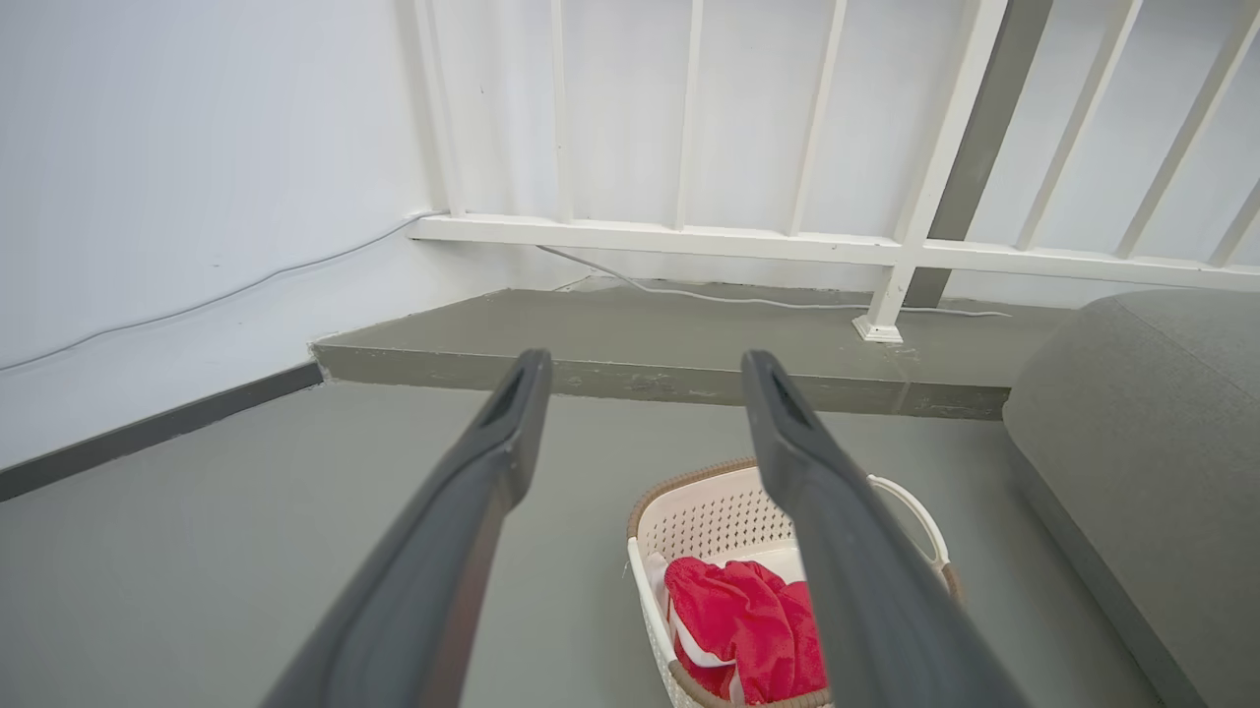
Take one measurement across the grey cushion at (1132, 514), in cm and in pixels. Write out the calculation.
Real span ≈ 38.1 cm
Edge pixels: (1132, 294), (1132, 651)
Span in the image = 651 − 294 = 357 px
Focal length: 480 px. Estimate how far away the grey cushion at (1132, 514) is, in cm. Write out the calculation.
Depth = focal length × real span / span in the image = 480 × 38.1 / 357 = 51.2 cm
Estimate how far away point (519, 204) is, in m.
0.925
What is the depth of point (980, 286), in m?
1.039
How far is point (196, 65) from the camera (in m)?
0.569
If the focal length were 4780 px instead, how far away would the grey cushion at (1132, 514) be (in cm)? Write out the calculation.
Depth = focal length × real span / span in the image = 4780 × 38.1 / 357 = 510.1 cm
